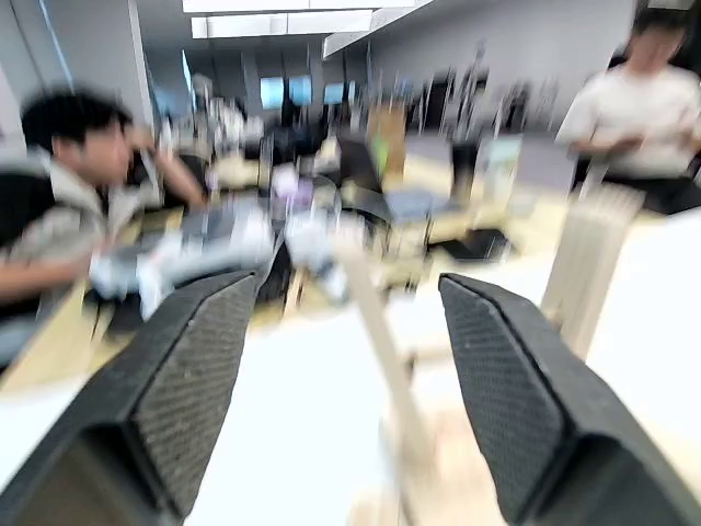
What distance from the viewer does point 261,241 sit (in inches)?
23.01

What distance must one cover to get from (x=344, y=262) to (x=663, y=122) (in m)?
1.876

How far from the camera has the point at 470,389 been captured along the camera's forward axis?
81 mm

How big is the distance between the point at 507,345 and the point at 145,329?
69 mm

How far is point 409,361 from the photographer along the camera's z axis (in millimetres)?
237

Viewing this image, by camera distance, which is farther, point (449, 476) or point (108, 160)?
point (108, 160)

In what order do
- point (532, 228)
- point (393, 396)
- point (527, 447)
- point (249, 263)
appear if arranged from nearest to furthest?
point (527, 447) < point (393, 396) < point (249, 263) < point (532, 228)

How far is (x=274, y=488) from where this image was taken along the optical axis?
11.16 inches

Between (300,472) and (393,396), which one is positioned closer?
(393,396)

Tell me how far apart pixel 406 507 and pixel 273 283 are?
1.296 ft

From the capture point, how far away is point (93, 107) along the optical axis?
810 millimetres

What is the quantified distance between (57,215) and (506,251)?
38.75 inches

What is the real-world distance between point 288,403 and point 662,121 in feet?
6.167

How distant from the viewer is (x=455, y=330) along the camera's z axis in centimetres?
8.9

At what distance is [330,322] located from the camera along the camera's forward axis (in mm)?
486

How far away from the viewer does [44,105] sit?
2.489 feet

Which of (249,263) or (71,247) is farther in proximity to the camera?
(71,247)

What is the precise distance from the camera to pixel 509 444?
0.063 meters

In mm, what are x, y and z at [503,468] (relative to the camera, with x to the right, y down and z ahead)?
(31, 39, 65)

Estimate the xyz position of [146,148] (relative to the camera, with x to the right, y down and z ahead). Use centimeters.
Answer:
(-60.4, -36.7, 99.5)

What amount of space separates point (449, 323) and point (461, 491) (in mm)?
219

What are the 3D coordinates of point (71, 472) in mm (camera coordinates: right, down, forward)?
(-36, 26, 43)

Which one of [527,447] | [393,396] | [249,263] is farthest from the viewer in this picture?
[249,263]
